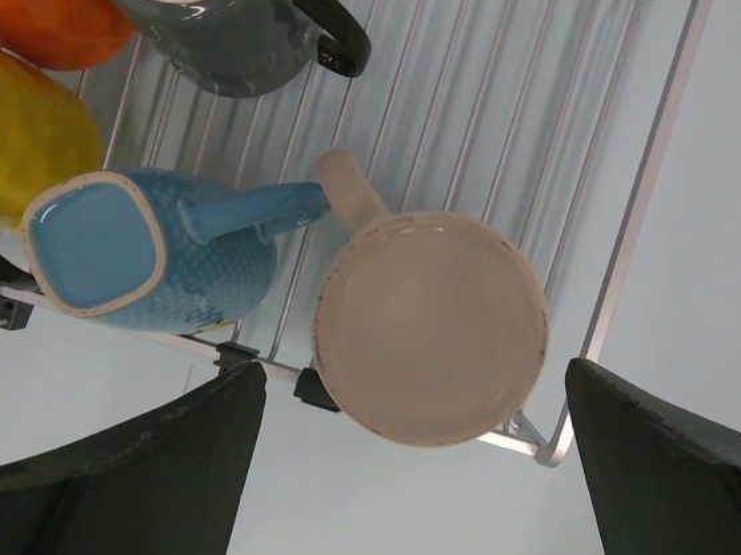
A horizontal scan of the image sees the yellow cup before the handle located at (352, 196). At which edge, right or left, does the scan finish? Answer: right
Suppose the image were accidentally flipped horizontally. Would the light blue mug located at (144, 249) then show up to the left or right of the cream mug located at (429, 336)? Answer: right
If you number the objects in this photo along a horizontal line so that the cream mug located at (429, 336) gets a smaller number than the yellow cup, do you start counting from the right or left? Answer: right
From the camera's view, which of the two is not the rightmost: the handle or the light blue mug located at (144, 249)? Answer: the light blue mug
